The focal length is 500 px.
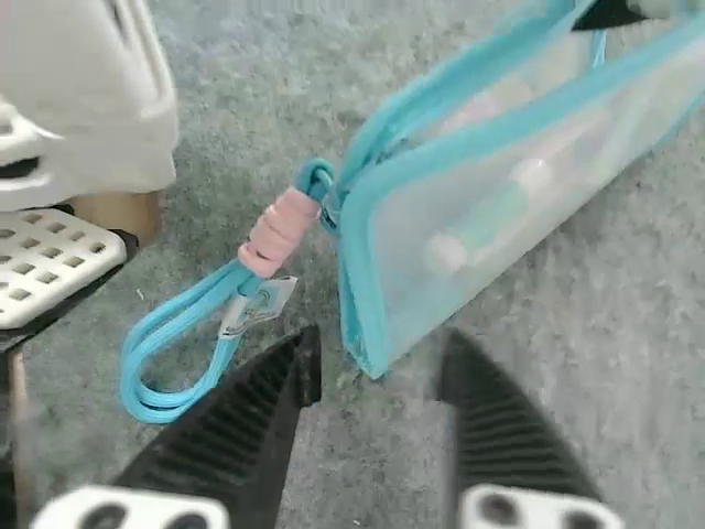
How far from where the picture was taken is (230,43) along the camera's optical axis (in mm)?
249

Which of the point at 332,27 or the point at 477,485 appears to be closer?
the point at 477,485

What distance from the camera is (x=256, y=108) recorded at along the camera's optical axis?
0.806 feet

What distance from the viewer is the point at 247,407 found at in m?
0.10

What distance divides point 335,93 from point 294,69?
23mm

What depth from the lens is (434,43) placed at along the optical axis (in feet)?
0.94

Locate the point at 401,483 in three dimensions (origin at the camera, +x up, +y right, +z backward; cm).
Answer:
(-10.1, 1.7, -23.1)

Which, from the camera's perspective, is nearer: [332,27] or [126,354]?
[126,354]

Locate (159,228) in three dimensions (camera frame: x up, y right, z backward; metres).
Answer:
(0.016, -0.091, -0.222)

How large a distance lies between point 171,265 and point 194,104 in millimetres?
79

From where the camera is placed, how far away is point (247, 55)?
25.0 cm

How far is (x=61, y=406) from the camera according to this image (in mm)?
199

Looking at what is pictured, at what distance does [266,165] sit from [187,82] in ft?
0.18

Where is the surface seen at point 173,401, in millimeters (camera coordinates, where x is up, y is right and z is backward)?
(-57, -79, -207)

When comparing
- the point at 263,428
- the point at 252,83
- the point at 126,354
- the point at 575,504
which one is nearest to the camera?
the point at 575,504

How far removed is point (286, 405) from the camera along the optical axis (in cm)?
10.8

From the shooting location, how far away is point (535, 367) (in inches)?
10.38

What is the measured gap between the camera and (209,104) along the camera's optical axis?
0.786ft

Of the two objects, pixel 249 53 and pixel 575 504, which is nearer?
pixel 575 504

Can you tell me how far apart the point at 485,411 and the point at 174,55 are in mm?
223

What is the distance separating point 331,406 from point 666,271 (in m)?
0.22

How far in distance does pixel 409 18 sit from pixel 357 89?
5.9 centimetres

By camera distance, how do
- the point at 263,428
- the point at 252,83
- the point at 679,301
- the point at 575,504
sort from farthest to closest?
the point at 679,301, the point at 252,83, the point at 263,428, the point at 575,504
